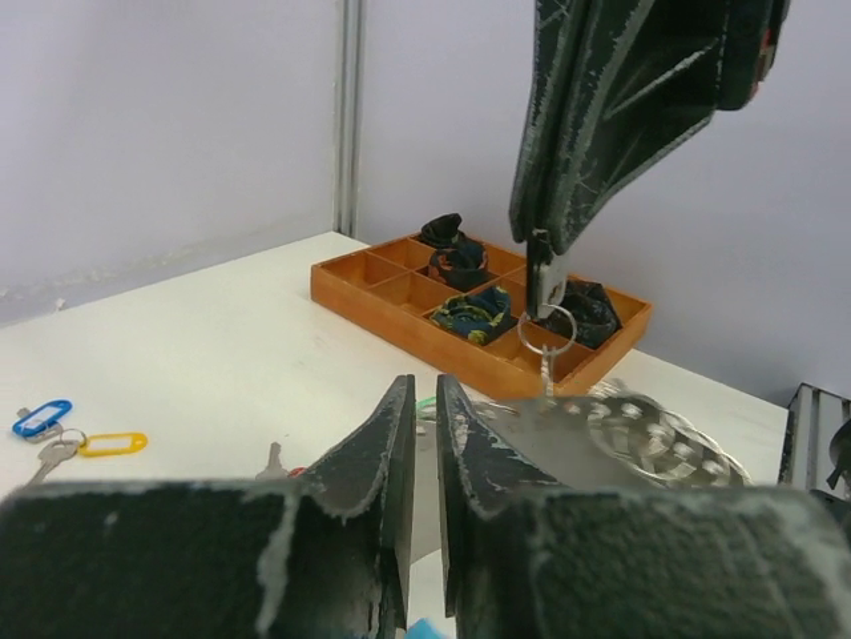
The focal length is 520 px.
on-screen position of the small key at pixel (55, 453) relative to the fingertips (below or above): below
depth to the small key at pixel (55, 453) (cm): 40.0
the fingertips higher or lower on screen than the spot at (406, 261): lower
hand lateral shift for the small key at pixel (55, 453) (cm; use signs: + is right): -29.2
